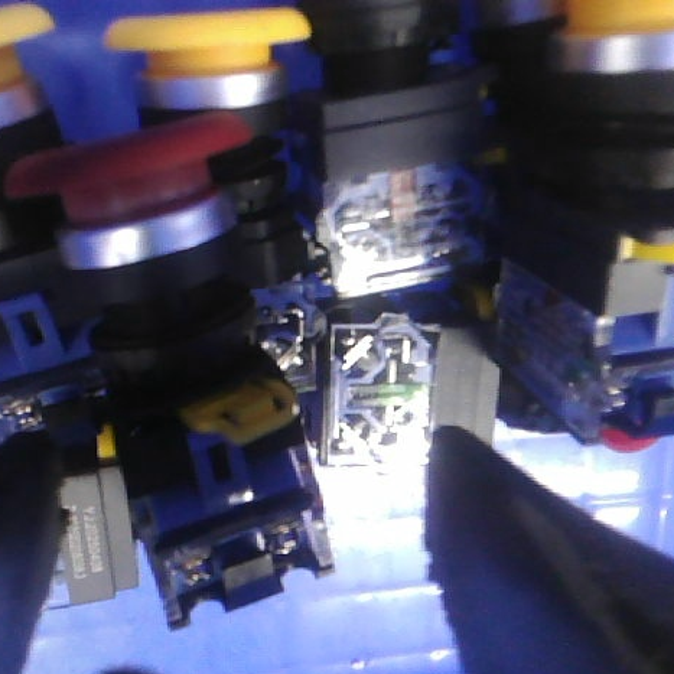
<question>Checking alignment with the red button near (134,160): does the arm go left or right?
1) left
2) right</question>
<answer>1)</answer>
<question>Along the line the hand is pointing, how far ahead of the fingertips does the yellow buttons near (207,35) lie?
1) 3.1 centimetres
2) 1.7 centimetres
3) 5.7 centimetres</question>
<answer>1)</answer>
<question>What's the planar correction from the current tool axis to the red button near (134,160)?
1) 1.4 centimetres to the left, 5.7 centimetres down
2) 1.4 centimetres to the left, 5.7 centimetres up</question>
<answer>2)</answer>
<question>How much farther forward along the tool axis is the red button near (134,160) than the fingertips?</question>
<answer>0.7 centimetres.</answer>
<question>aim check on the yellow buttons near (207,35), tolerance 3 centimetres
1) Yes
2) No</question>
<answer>2)</answer>
